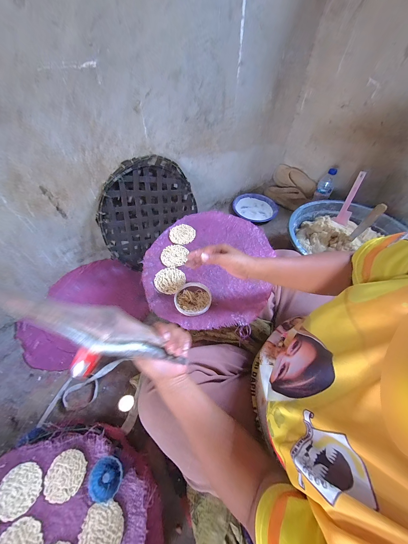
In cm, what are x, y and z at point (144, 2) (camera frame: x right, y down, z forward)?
(-12.2, -55.7, 40.3)

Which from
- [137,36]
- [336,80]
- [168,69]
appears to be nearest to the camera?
[137,36]

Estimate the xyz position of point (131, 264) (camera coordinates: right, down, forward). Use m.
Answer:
(-0.252, -0.027, 0.682)

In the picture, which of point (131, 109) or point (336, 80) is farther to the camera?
point (336, 80)

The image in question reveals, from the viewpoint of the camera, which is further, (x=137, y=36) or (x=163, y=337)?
(x=137, y=36)

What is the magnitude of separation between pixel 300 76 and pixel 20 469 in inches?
58.73

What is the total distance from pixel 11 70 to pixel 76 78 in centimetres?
10.6

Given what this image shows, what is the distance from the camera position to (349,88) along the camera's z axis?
0.762 meters

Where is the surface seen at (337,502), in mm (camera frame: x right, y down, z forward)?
(102, 177, 150)

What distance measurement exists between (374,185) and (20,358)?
1.438 meters

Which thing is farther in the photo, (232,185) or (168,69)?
(232,185)

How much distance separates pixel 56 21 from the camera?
0.349m

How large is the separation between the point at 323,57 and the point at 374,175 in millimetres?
498

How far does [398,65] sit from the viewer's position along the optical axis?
0.652m

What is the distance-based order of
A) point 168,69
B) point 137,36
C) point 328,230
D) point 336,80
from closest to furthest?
point 137,36 → point 168,69 → point 328,230 → point 336,80

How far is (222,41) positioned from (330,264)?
0.680 metres

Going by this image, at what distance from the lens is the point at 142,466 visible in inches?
16.11

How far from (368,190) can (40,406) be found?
1394 mm

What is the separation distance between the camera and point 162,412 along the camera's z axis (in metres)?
0.328

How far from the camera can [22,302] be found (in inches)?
9.57

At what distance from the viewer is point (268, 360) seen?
0.375m

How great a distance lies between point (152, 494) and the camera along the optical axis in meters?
0.375

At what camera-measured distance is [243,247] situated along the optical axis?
0.573 metres
